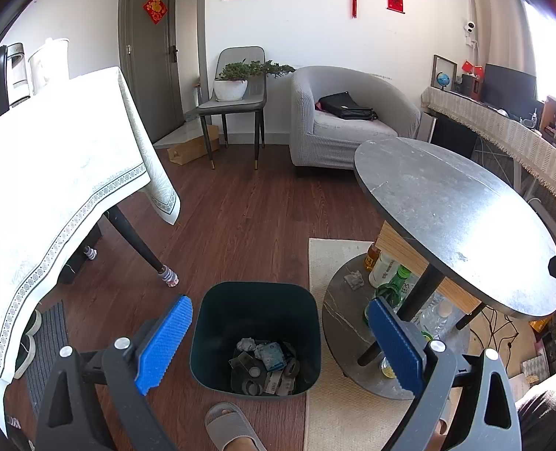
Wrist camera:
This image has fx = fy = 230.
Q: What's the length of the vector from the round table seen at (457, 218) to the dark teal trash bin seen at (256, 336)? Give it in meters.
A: 0.569 m
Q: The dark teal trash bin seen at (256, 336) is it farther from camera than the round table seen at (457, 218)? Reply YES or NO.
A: YES
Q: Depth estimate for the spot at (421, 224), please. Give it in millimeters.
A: 210 mm
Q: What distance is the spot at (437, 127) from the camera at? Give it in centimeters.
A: 122.9 cm
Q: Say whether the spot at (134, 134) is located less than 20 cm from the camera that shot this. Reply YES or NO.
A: NO
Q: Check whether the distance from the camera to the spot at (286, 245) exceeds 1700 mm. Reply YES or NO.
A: NO
